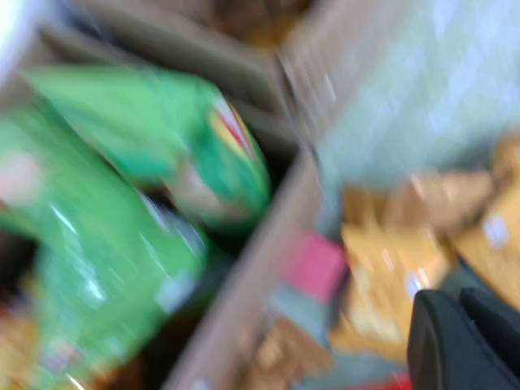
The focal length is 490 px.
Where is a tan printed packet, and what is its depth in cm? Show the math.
Position in the image: (394, 264)
Edges: (383, 355), (398, 230)
Apparent size = √((398 − 383)² + (355 − 230)²) = 126 px
Physical size ≈ 9.8 cm
Distance = focal length × physical size / apparent size = 490 × 9.8 / 126 = 38.1 cm
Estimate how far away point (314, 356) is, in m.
0.392
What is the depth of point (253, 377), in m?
0.370
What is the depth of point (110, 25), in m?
0.322
